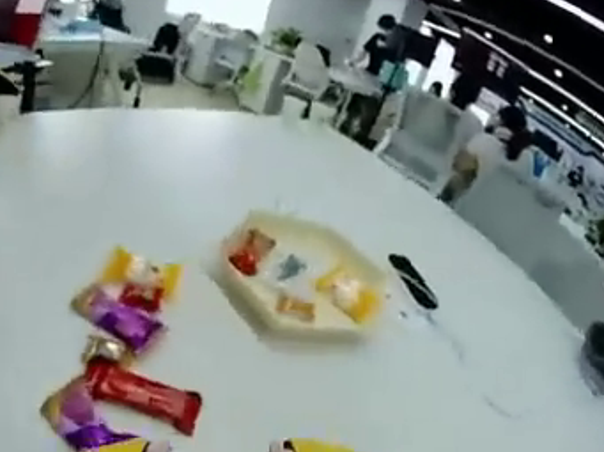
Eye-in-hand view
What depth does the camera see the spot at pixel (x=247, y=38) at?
~4.05 m.

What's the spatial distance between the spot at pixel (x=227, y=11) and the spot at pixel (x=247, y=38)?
~1.20 m.

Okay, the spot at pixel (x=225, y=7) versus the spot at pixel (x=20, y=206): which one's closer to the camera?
The spot at pixel (x=20, y=206).

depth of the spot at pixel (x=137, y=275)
~0.33 m.

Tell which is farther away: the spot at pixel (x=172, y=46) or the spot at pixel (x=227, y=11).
The spot at pixel (x=227, y=11).

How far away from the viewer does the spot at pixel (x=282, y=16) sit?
~5.32 m.

